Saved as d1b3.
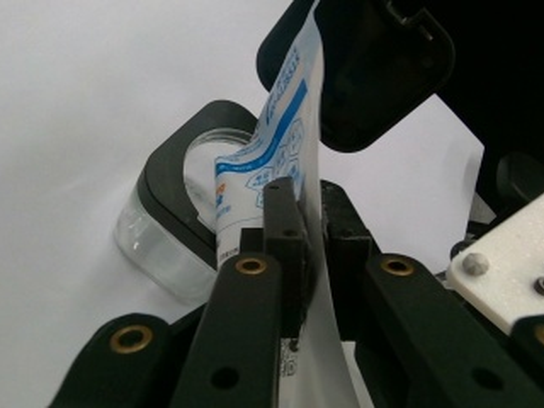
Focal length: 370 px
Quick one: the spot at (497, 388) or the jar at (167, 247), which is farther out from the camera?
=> the jar at (167, 247)
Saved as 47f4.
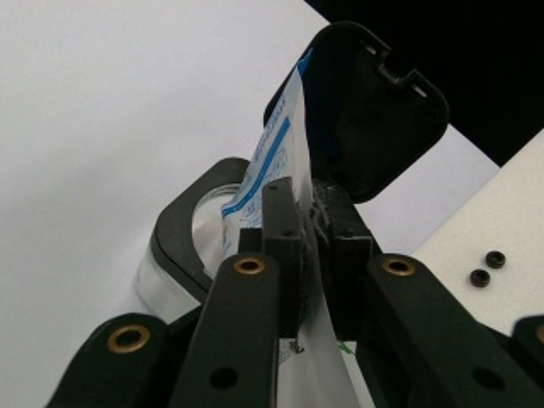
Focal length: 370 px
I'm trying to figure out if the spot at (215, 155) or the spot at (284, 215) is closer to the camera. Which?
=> the spot at (284, 215)
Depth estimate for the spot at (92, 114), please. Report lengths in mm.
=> 270 mm
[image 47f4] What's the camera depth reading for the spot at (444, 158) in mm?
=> 443 mm
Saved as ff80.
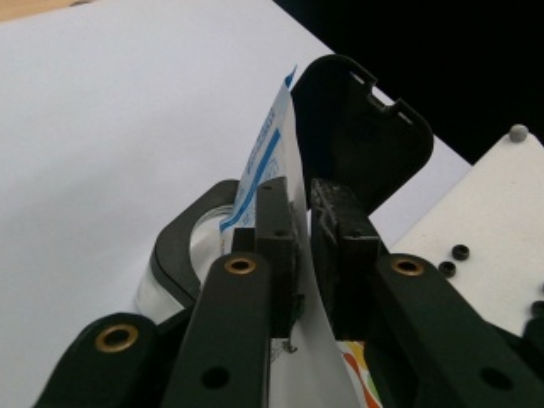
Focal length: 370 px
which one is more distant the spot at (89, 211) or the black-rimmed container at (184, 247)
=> the spot at (89, 211)
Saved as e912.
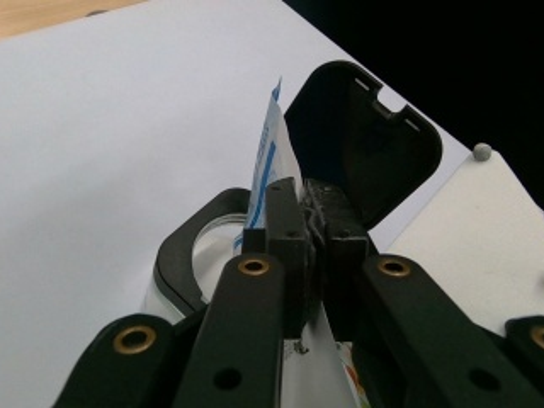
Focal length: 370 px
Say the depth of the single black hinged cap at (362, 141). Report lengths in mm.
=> 178 mm
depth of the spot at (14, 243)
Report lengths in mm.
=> 224 mm
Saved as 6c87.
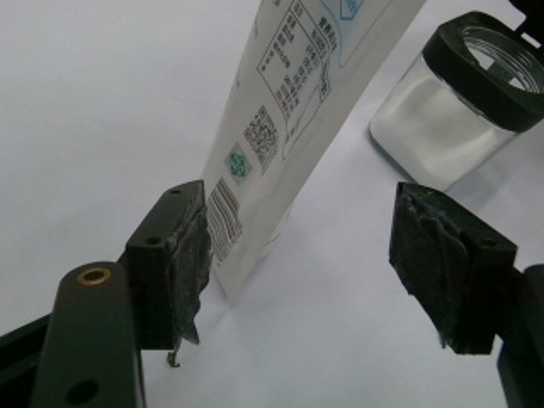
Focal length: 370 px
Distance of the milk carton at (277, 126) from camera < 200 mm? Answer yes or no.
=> yes
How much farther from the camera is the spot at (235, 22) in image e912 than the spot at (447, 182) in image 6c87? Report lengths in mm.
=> 203 mm
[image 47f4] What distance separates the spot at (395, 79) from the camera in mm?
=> 164 mm
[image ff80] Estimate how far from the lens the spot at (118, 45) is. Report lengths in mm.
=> 344 mm
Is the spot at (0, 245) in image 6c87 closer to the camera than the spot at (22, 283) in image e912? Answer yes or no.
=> yes
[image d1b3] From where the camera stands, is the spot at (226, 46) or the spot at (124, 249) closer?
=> the spot at (124, 249)
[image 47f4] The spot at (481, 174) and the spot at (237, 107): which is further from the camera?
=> the spot at (481, 174)
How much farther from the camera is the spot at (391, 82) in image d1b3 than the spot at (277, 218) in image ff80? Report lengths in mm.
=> 78 mm
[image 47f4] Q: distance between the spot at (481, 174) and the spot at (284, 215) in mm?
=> 452 mm
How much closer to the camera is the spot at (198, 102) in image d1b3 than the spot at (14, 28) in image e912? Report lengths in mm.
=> 57 mm
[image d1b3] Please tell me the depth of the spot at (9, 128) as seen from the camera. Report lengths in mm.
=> 204 mm
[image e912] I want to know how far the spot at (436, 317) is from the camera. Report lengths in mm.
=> 61 mm
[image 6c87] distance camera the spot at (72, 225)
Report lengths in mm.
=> 167 mm
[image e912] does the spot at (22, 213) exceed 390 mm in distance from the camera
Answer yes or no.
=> no
